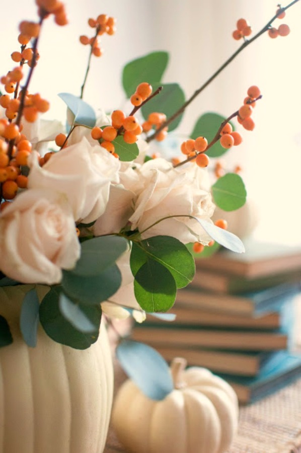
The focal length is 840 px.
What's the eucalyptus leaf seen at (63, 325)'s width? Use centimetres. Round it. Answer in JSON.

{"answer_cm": 5}

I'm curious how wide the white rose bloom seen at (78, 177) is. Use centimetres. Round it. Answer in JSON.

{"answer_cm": 7}

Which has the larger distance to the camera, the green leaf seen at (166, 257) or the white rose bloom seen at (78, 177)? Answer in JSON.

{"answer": "green leaf"}

